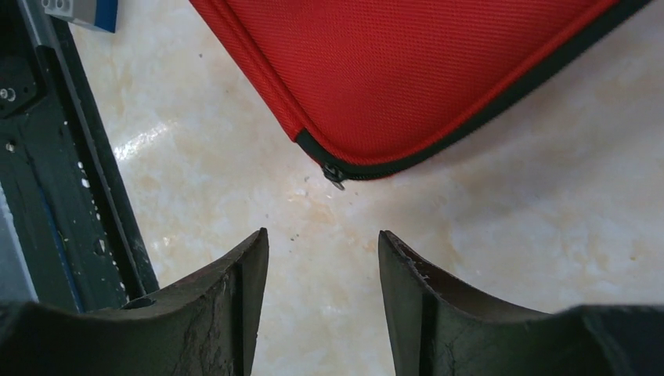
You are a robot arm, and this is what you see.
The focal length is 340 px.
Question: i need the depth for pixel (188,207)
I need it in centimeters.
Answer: 29.8 cm

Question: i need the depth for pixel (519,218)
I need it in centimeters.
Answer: 21.8 cm

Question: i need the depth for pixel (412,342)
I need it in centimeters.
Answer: 9.2 cm

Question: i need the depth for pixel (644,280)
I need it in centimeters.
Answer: 20.0 cm

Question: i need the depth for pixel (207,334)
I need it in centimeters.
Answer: 7.2 cm

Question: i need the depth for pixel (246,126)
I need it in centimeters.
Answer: 27.4 cm

